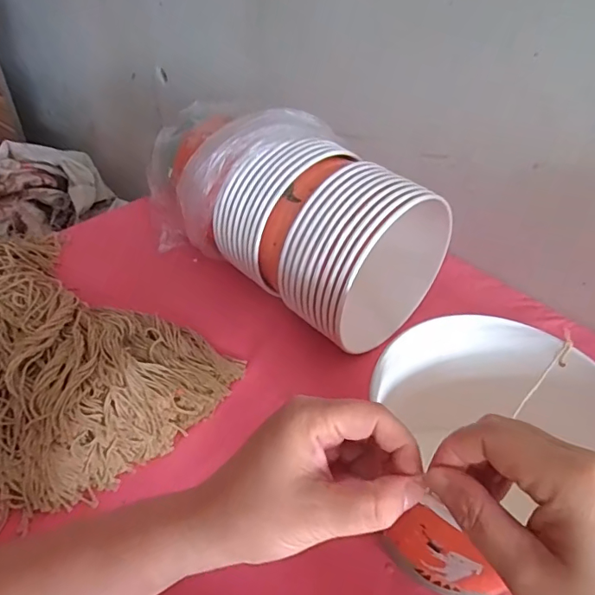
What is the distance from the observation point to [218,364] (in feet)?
1.528

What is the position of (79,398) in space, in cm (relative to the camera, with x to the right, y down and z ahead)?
(-17.6, 8.1, 39.7)

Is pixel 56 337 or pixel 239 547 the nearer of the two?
pixel 239 547

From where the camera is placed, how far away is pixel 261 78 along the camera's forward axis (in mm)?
715

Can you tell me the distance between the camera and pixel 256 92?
72.5cm

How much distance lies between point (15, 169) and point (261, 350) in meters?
0.813

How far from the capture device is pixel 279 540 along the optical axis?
22.4cm

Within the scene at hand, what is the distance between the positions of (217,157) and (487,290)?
36.0 centimetres

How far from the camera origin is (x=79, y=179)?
102.6 centimetres

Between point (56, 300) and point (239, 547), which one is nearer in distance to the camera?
point (239, 547)

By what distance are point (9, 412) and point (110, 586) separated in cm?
21.7

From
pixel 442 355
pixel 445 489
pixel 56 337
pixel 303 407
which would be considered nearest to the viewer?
pixel 445 489

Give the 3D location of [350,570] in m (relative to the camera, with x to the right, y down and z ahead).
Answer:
(0.038, 0.196, 0.354)

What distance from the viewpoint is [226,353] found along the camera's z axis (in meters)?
0.495

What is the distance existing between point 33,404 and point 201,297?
0.729 feet

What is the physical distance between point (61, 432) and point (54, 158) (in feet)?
2.697

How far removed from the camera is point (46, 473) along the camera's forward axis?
0.380 meters

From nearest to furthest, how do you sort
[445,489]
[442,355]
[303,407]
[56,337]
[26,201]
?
1. [445,489]
2. [303,407]
3. [442,355]
4. [56,337]
5. [26,201]

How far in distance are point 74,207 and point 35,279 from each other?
0.585 meters

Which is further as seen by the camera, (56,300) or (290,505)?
(56,300)

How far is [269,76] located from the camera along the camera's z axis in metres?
0.712

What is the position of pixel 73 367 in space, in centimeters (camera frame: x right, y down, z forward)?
(-18.6, 5.9, 41.0)

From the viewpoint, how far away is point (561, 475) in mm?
192
